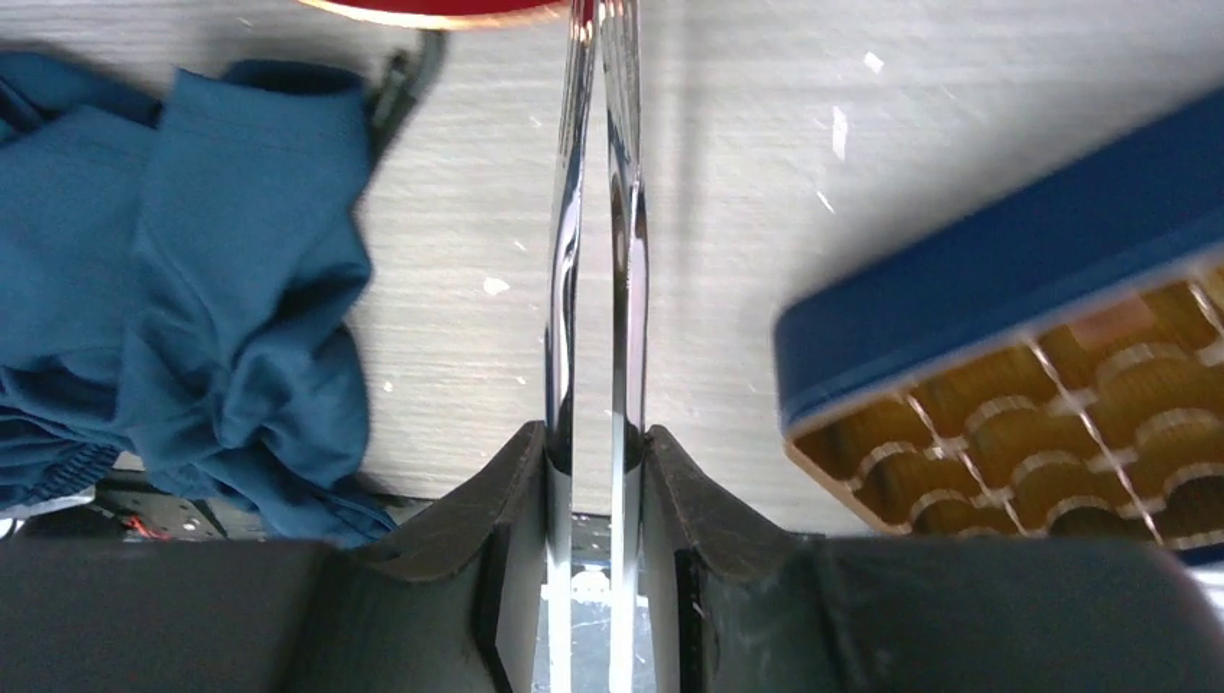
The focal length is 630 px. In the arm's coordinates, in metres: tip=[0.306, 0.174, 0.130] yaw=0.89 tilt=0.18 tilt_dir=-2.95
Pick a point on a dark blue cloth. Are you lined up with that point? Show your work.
Dark blue cloth: pixel (185, 263)
Going straight down, the gripper lands at: (640, 185)
Offset right in the image ≈ -0.179 m
Offset up in the image ≈ -0.028 m
Image right, in the arm's axes = (cos(yaw), sin(yaw)) = (cos(0.89), sin(0.89)) = (0.629, 0.777)
Image up, in the arm's axes = (-sin(yaw), cos(yaw)) = (-0.777, 0.629)
Move = offset right × image right + offset up × image up = -0.179 × (0.629, 0.777) + (-0.028) × (-0.777, 0.629) = (-0.091, -0.157) m
Goal = tip + move = (0.306, 0.174) + (-0.091, -0.157) = (0.215, 0.017) m
Distance to move = √((-0.091)² + (-0.157)²) = 0.181 m
Lined up (within 0.02 m)? 0.181 ≥ 0.02, so no
